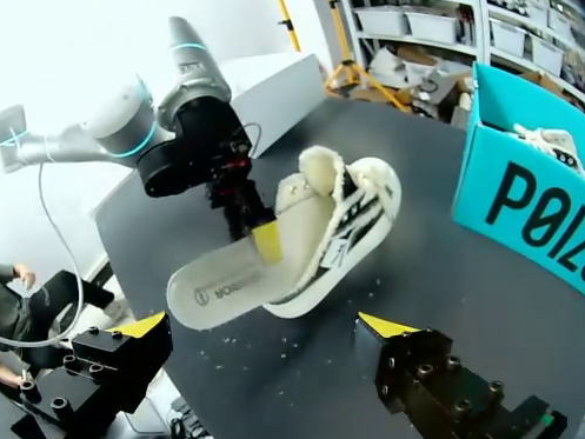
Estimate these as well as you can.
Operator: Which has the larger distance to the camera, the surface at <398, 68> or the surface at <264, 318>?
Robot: the surface at <398, 68>
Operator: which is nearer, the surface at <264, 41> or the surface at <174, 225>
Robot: the surface at <174, 225>
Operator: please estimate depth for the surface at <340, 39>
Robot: 176.3 cm
